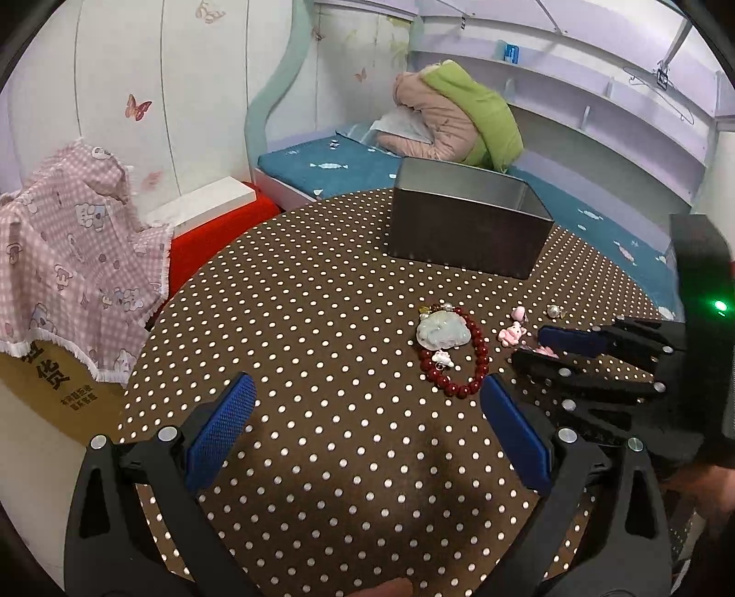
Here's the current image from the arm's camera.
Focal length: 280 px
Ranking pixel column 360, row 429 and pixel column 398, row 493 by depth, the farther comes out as pixel column 360, row 429.
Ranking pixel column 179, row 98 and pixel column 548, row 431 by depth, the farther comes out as pixel column 179, row 98.
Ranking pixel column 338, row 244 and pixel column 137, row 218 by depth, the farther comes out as pixel column 137, row 218.
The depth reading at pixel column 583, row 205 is 1135 millimeters.
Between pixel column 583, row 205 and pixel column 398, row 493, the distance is 1643 millimeters.
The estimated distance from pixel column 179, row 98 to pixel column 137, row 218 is 555 millimeters.
